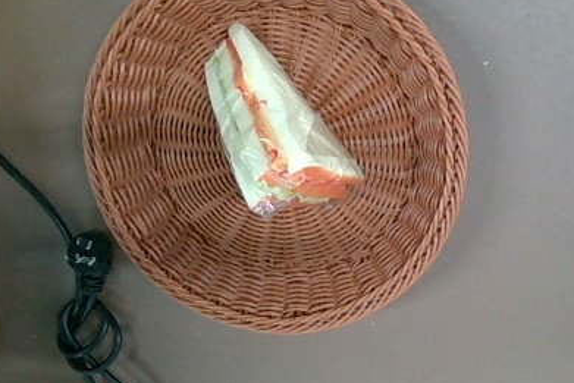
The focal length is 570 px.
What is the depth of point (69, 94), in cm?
47.8
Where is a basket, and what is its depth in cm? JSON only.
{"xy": [314, 267], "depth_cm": 49.7}
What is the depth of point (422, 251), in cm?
43.8
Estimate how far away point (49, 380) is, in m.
0.57
